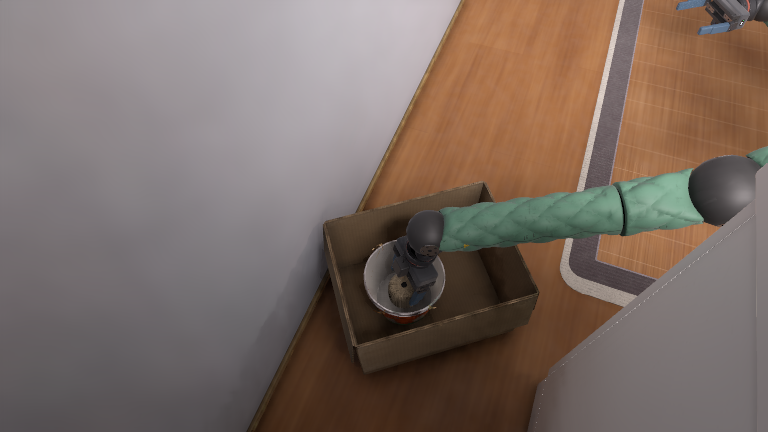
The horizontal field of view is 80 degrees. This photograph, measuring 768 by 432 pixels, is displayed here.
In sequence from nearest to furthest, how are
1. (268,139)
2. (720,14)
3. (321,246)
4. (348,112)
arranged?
(268,139) < (348,112) < (321,246) < (720,14)

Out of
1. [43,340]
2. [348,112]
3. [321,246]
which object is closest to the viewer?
[43,340]

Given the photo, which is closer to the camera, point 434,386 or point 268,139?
point 268,139

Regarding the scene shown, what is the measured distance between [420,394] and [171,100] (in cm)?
81.8

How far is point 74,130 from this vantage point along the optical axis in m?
0.389

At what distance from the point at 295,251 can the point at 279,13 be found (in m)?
0.471

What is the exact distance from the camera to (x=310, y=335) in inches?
43.78

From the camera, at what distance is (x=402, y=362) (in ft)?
3.472

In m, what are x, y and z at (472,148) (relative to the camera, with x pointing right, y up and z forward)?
(0.266, 0.203, 1.388)

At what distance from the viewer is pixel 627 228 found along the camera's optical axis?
31.13 inches

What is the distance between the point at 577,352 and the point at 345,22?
0.716 meters

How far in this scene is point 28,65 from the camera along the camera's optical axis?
337 millimetres

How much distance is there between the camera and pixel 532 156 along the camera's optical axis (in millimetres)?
1365

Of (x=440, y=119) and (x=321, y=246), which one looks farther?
(x=440, y=119)

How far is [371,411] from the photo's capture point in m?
1.021

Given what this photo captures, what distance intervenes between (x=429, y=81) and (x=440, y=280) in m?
0.774

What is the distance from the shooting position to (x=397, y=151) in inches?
54.76

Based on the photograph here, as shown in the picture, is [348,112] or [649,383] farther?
[348,112]

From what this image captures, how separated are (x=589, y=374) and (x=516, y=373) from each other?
368 mm

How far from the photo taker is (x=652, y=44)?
1589 mm

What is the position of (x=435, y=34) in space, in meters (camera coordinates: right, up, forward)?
(0.169, 0.594, 1.510)

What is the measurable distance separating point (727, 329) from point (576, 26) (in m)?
1.540

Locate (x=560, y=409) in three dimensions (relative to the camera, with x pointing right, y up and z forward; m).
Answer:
(0.304, -0.334, 0.796)
